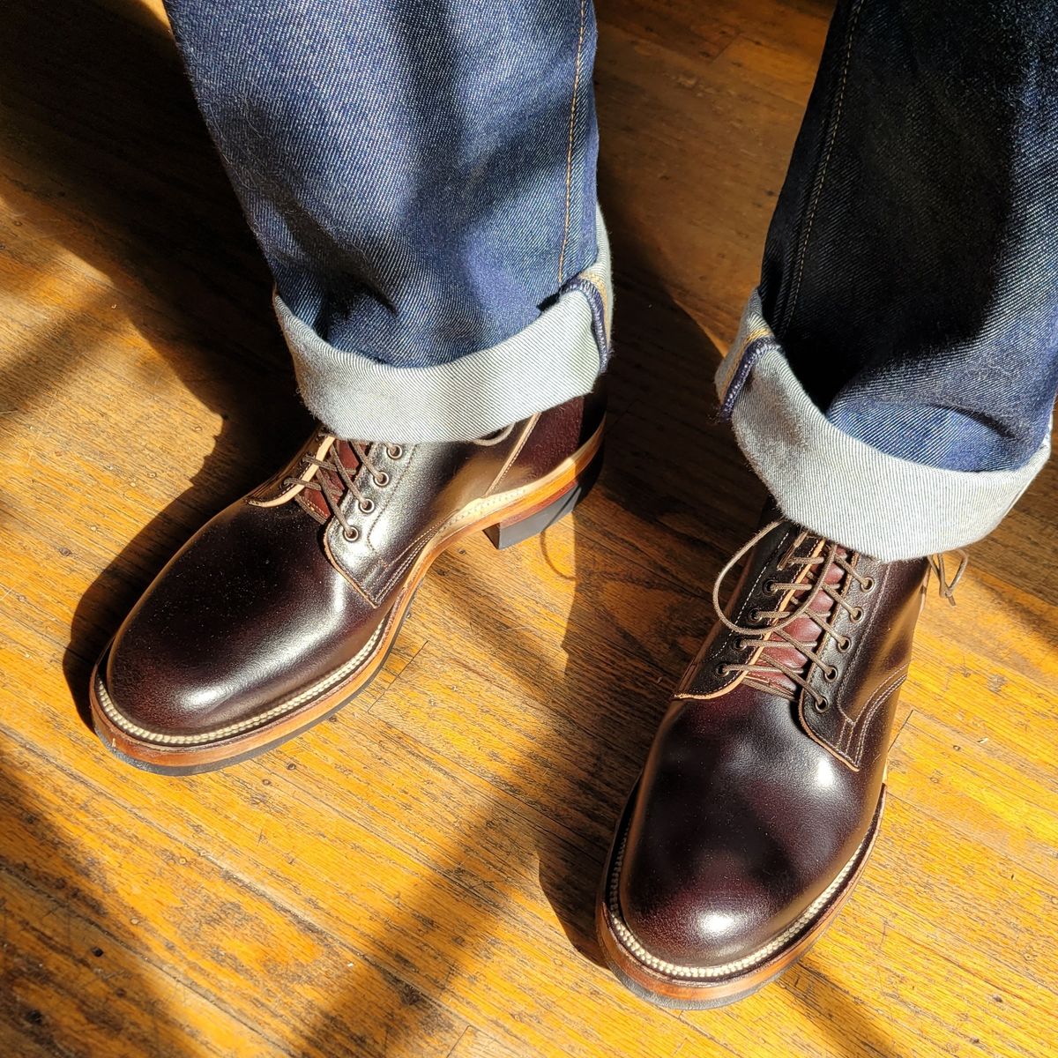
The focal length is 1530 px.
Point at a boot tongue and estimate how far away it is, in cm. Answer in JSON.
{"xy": [798, 629], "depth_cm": 66.0}
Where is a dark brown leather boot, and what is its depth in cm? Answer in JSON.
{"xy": [319, 584], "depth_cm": 68.0}
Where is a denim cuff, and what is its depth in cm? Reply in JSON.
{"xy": [466, 377], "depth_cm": 66.1}
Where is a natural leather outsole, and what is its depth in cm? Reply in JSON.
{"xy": [355, 681], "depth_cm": 69.0}
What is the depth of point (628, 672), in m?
0.72
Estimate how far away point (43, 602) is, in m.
0.72
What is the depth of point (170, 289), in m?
0.87
